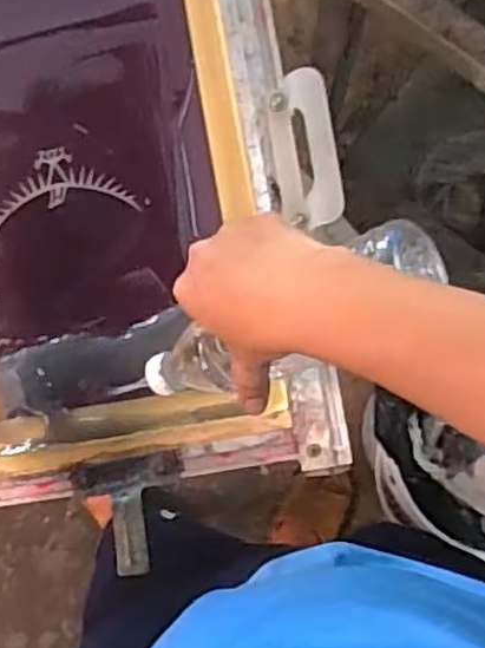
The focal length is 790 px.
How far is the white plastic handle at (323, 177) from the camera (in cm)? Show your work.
Opposite edges: (292, 70), (318, 230)
Physical span ≈ 12.4 cm
Span in the image = sqrt((318 - 292)^2 + (230 - 70)^2) = 162 px
Depth = focal length * physical span / span in the image = 790 * 12.4 / 162 = 60.5 cm
